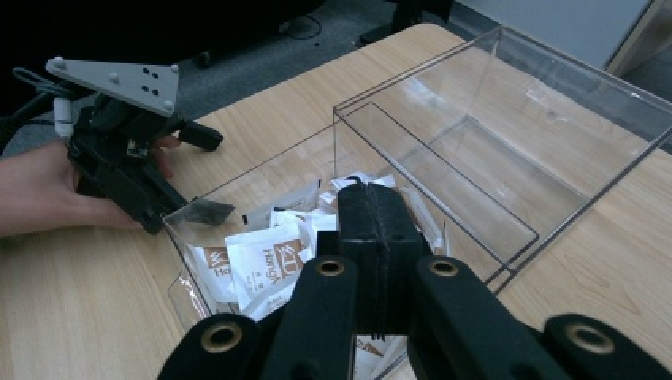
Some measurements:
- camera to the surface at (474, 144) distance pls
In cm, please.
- It's roughly 36.8 centimetres from the lens.
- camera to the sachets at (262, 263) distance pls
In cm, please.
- It's roughly 22.3 centimetres from the lens.
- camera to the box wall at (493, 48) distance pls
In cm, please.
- It's roughly 32.2 centimetres from the lens.
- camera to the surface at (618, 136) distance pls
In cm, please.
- It's roughly 27.3 centimetres from the lens.
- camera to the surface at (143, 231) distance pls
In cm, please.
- It's roughly 31.7 centimetres from the lens.
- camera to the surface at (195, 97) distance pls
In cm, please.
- It's roughly 132.1 centimetres from the lens.
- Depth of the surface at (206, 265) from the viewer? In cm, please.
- Somewhere near 22.9 centimetres.
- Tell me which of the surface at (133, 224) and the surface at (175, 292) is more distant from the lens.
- The surface at (133, 224) is further away.
